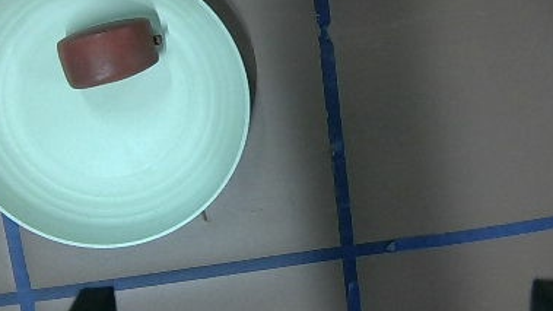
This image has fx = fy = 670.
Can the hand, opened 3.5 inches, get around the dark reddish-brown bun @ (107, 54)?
yes
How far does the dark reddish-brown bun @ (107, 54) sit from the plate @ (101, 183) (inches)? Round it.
4 inches
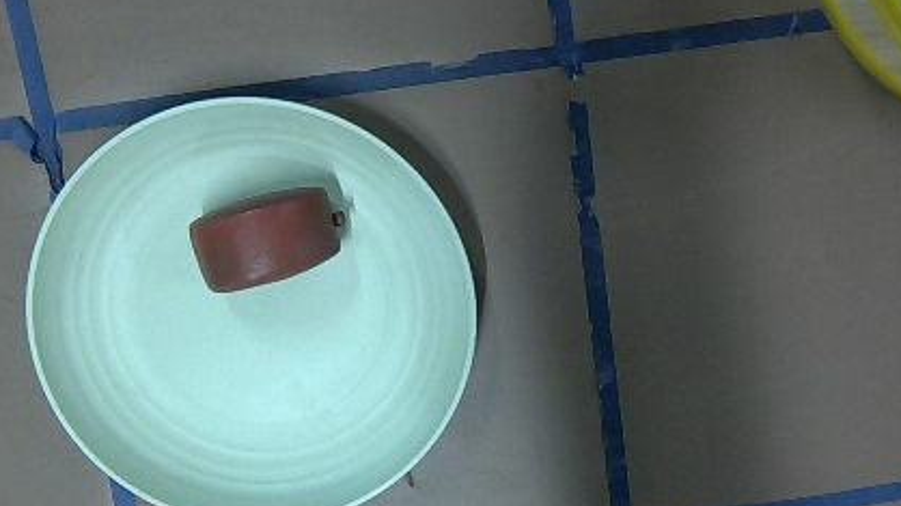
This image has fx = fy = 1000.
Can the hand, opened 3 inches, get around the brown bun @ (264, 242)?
yes
